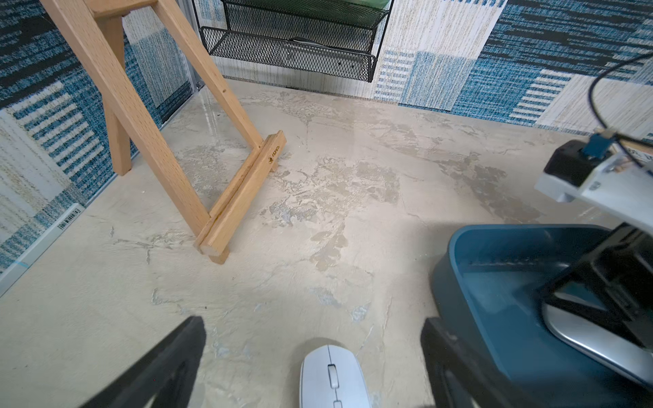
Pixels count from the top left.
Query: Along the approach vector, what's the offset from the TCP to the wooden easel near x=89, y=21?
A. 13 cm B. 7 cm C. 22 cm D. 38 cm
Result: A
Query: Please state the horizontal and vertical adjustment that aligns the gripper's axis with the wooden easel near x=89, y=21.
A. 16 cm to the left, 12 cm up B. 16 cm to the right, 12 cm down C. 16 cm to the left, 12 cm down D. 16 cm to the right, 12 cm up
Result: A
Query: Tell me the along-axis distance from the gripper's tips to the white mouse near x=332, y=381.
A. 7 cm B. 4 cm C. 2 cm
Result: B
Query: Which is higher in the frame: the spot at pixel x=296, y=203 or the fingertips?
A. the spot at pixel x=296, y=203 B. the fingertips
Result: A
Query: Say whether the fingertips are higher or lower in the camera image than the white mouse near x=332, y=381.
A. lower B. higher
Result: B
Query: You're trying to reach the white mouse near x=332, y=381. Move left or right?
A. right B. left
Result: A
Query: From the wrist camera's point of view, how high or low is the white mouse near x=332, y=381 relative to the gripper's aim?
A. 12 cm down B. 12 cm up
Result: A
